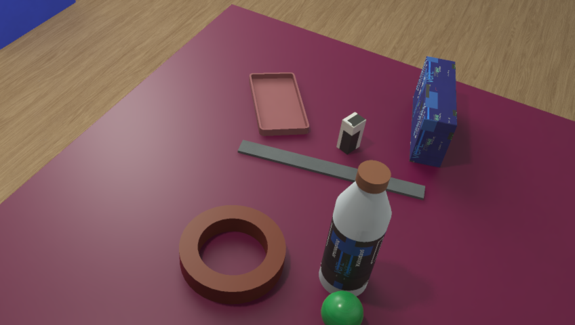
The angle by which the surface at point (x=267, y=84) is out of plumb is 90°.
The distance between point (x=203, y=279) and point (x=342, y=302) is 0.144 m.
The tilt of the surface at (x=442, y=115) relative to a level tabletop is 0°.
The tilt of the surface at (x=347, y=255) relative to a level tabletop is 90°.
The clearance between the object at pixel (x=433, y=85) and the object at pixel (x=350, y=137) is 0.070 m.
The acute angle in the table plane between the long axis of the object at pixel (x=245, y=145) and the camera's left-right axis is 15°.
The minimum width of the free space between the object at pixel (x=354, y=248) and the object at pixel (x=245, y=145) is 0.119 m.
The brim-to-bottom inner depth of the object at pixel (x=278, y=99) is 0.009 m.
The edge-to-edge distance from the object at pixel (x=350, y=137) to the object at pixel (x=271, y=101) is 0.046 m.
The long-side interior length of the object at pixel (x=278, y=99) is 0.122 m.
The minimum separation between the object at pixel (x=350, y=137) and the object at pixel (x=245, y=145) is 0.025 m.
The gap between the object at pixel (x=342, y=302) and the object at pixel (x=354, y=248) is 0.009 m.
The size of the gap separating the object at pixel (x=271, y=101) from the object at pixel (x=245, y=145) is 0.021 m.
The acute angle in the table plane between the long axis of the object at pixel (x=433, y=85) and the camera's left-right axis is 79°.
